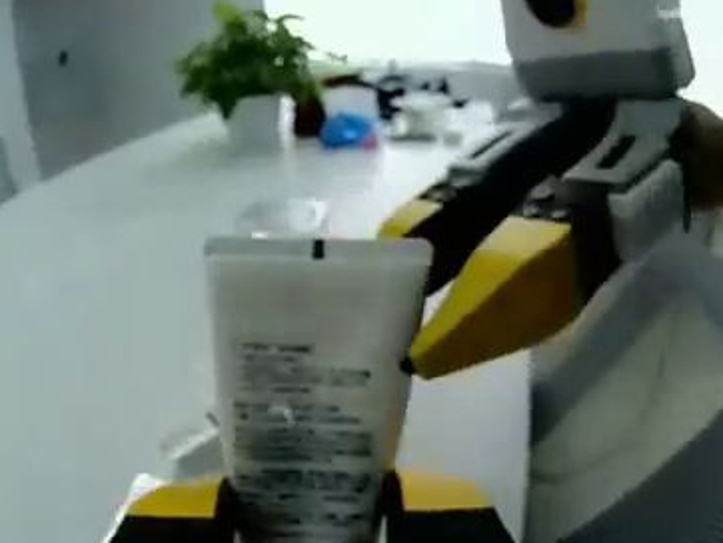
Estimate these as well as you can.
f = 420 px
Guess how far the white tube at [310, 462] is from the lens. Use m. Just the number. 0.092
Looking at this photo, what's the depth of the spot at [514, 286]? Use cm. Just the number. 9.4
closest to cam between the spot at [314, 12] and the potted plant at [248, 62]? potted plant at [248, 62]
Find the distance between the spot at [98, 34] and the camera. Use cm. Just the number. 212.1
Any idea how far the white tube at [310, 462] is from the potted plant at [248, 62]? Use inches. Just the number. 37.8
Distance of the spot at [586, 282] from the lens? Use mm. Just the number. 101
